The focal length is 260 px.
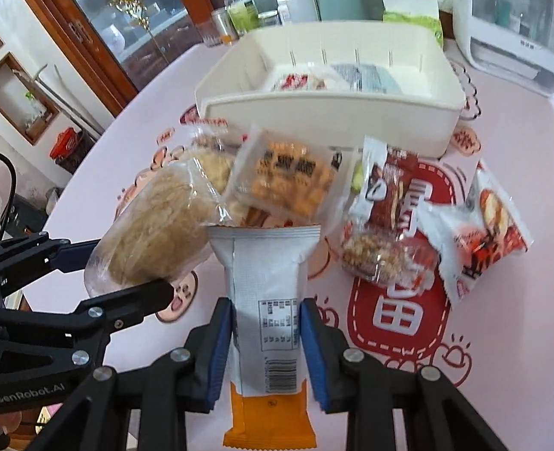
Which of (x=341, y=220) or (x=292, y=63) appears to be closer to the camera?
(x=341, y=220)

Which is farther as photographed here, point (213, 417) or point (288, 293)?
point (213, 417)

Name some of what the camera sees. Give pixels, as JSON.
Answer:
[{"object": "wood-framed glass door", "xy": [162, 6]}]

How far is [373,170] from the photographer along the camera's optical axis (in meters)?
0.220

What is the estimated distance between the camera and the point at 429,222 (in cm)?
18.3

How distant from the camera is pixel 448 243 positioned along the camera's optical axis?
0.172 meters

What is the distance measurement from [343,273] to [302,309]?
0.418ft

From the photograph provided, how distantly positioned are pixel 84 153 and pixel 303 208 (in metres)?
1.462

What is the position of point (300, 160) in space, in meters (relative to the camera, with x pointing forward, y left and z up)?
(0.236, -0.022, 0.059)

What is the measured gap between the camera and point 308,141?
297mm

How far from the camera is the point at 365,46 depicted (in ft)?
1.140

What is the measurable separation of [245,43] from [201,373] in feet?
1.543

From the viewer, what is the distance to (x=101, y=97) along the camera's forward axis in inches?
40.62

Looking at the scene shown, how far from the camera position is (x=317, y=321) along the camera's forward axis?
3.69 inches

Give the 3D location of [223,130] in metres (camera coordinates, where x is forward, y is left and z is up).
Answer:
(0.296, 0.063, 0.114)

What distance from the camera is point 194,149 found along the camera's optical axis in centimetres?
28.1

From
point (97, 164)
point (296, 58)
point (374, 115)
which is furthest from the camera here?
point (97, 164)

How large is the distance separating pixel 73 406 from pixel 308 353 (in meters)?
0.080
